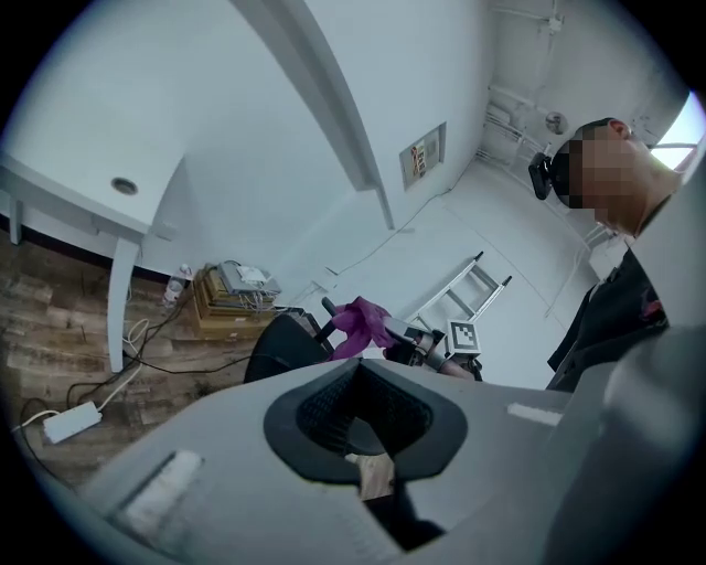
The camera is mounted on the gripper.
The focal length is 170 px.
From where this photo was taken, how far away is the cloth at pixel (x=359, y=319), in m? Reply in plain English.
I'd say 0.31 m.
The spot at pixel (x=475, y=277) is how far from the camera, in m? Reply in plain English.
I'd say 1.45 m.
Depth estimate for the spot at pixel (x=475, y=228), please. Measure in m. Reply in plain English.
Roughly 1.55 m.
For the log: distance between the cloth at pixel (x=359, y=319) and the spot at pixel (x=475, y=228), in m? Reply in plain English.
Around 1.89 m.
